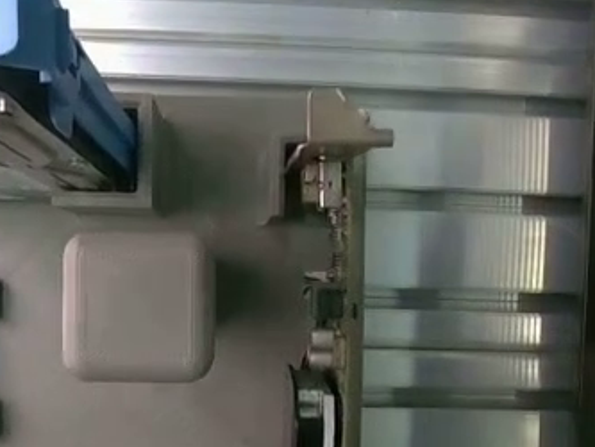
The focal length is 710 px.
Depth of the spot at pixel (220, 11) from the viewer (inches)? ~11.3 inches
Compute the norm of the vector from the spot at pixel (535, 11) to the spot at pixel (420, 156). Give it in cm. ~7.4 centimetres
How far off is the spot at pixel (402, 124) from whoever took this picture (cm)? ~28.9 centimetres
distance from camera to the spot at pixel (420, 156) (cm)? ~28.8 centimetres
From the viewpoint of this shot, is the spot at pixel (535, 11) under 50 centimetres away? yes
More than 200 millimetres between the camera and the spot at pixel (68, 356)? no
